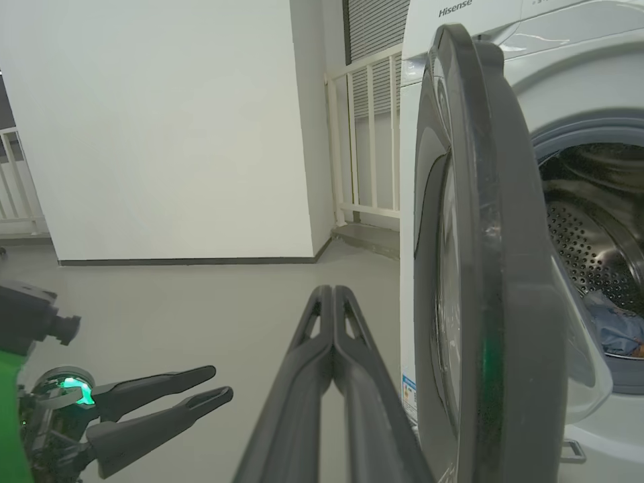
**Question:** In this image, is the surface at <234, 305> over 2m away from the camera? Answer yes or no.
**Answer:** No.

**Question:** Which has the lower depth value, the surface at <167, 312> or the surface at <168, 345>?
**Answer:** The surface at <168, 345>.

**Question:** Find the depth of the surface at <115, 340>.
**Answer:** 1.08m.

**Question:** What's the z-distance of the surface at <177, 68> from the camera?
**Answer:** 1.34m.

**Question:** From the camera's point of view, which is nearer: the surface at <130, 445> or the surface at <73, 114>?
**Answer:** The surface at <130, 445>.

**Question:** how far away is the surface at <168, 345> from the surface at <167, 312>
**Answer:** 0.24m.

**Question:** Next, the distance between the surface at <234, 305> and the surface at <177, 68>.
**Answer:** 1.01m.

